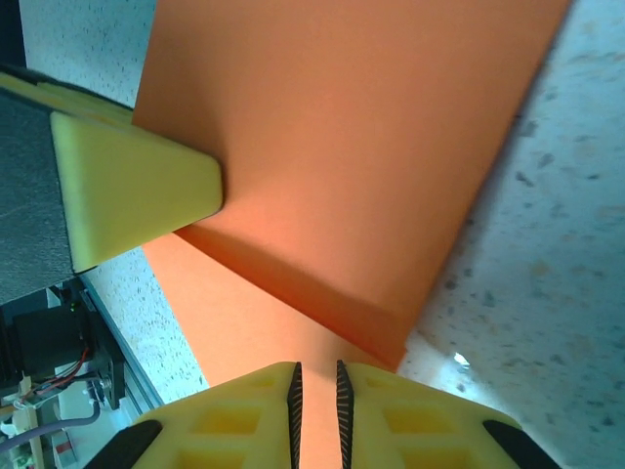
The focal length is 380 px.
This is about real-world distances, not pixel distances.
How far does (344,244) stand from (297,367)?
33mm

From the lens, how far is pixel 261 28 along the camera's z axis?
9.8 centimetres

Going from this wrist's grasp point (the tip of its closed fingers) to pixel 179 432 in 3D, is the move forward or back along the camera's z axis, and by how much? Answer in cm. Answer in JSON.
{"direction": "back", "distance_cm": 3.4}

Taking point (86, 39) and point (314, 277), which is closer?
point (314, 277)

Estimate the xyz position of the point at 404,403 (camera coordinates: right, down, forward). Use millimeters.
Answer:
(16, 30, 69)

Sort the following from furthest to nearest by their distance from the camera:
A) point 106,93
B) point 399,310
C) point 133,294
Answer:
point 133,294
point 106,93
point 399,310

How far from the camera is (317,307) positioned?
10.7 cm

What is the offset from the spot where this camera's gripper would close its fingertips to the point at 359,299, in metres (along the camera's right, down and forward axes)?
(0.011, -0.018, 0.008)

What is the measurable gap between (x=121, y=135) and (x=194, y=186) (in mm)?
22

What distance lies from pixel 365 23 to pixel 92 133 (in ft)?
0.215

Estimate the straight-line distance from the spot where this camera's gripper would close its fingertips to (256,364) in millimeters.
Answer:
41

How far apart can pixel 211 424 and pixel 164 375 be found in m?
0.230

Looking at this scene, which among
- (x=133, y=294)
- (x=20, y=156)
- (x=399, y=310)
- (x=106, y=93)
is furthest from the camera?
(x=133, y=294)

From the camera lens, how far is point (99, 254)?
0.283 feet

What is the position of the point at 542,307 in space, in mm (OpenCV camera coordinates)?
(49, 15, 81)

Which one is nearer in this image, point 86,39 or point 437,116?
point 437,116

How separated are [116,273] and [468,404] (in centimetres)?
32.2

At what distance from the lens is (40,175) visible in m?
0.079

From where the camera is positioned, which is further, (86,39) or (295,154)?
(86,39)

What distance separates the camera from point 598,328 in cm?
7.5

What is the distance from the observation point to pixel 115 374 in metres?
0.352

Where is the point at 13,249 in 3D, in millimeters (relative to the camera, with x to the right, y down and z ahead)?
(-66, 2, 83)

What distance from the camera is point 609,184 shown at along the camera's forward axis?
7.0 cm

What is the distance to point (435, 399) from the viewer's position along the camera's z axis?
0.069 metres

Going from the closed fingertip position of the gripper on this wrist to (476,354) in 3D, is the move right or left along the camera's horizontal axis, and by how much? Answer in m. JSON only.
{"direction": "right", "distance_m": 0.039}

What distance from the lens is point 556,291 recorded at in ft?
0.259

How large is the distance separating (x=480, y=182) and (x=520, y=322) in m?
0.033
